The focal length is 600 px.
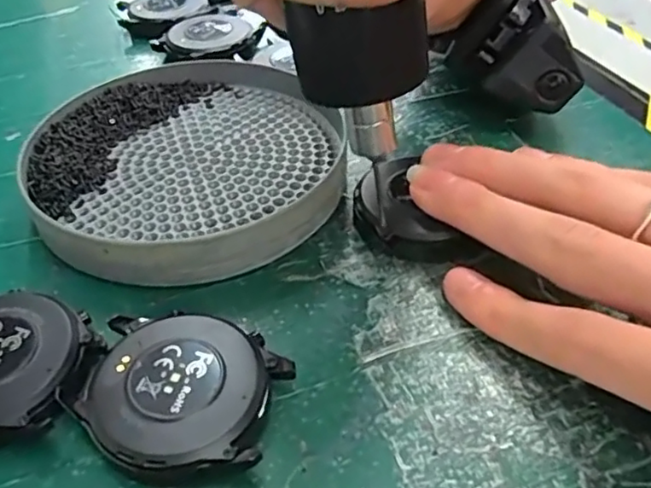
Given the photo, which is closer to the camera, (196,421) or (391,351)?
(196,421)

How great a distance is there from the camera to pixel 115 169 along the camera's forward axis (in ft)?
0.707

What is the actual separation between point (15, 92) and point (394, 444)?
24.6 cm

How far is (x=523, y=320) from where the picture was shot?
0.508 feet

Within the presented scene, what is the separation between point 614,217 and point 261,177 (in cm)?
11.1

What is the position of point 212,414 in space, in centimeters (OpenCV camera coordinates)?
(-2.7, 4.0, 14.0)

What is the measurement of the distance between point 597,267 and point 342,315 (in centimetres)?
6.8

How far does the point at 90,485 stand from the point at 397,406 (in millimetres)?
76

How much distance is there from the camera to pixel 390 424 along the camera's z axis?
15.0 cm

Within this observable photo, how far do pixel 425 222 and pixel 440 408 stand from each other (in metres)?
0.061

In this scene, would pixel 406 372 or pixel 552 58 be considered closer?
pixel 406 372

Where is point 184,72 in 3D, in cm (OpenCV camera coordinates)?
(-6.0, -7.4, 25.5)

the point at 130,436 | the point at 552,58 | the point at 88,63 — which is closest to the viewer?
the point at 130,436

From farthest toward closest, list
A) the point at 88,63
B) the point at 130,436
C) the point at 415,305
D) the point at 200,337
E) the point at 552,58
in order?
the point at 88,63 → the point at 552,58 → the point at 415,305 → the point at 200,337 → the point at 130,436

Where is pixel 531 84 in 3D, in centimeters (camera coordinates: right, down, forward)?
(7.5, -5.8, 22.3)

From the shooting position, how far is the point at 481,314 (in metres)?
0.164

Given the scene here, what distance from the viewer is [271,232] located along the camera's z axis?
0.181 m

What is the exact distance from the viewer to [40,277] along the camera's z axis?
18.7 centimetres

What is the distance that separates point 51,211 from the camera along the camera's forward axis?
0.642 ft

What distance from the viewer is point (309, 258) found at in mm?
192

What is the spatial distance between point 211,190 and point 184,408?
87mm

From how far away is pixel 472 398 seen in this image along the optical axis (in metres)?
0.154
